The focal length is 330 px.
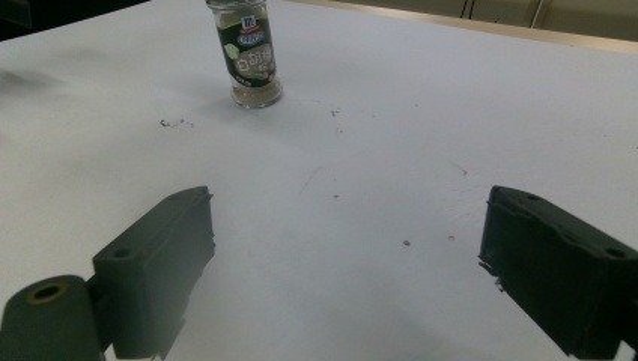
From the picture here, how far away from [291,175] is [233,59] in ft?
0.333

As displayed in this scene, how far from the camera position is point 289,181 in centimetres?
19.4

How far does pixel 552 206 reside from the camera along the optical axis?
3.09 inches

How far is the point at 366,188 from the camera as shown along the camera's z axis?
7.32 inches

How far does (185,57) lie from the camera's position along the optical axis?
0.348 m

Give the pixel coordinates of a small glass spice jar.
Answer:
[252,60]

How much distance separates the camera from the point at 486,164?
195 mm

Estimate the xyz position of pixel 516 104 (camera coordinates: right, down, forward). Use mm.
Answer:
(148, -56, 242)

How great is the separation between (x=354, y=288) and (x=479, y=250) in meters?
0.062

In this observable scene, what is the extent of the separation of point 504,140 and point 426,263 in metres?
0.114

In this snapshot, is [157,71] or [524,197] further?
[157,71]

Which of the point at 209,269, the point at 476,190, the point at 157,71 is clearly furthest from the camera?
the point at 157,71

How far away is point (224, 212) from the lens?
179 millimetres

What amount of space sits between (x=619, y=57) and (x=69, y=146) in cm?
45.6

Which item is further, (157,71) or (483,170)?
(157,71)

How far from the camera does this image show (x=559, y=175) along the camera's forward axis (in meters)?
0.185

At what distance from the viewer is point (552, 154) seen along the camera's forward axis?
198mm

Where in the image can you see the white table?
(420,128)

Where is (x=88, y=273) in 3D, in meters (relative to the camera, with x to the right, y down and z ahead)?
(-0.109, 0.044, 0.153)
